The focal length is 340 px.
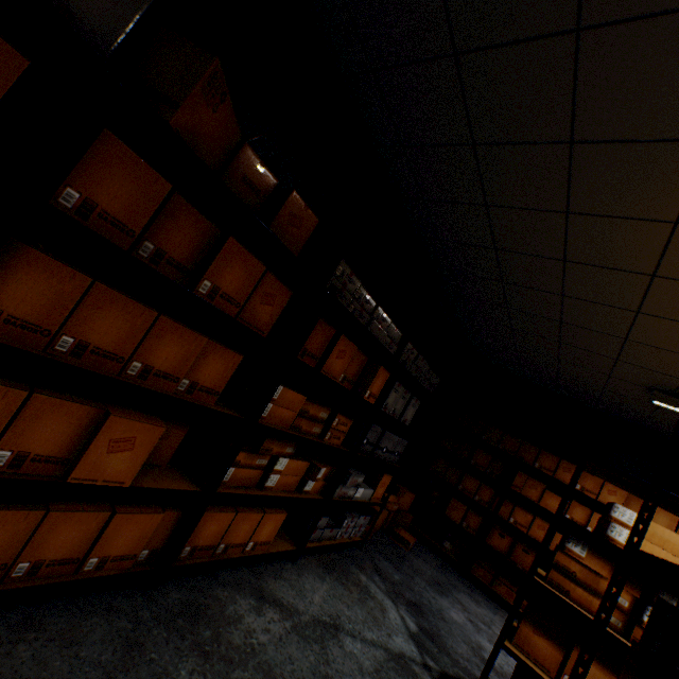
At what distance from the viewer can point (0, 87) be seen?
0.86 metres

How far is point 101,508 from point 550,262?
3102 mm

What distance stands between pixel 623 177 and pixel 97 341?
8.11 ft

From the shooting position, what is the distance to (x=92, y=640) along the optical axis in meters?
1.34

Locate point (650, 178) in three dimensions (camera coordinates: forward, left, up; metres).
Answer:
(1.63, -1.49, 0.77)

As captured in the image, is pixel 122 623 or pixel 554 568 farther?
pixel 554 568

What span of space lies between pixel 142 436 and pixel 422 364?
8.42ft

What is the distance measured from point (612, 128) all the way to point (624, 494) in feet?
15.1

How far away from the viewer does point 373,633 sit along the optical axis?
93.4 inches

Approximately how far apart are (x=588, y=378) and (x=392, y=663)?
3615mm

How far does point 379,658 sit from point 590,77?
3.30 metres

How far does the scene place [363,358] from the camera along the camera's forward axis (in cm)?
256

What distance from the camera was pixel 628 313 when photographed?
103 inches

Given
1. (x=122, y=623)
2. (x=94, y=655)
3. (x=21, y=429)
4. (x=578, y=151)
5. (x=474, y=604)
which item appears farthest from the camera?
(x=474, y=604)

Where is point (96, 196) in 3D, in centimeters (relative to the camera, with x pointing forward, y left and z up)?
(106, 76, 44)

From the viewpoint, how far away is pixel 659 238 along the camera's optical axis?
6.20 ft

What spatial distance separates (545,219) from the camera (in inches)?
86.5

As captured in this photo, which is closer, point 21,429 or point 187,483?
point 21,429

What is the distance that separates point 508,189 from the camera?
214 cm

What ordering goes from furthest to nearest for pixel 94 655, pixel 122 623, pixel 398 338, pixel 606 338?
pixel 606 338 > pixel 398 338 > pixel 122 623 > pixel 94 655

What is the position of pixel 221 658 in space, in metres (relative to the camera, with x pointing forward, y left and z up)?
(1.57, 0.55, -1.47)

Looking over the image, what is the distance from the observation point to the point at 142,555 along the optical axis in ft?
5.43

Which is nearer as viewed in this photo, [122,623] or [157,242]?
[157,242]
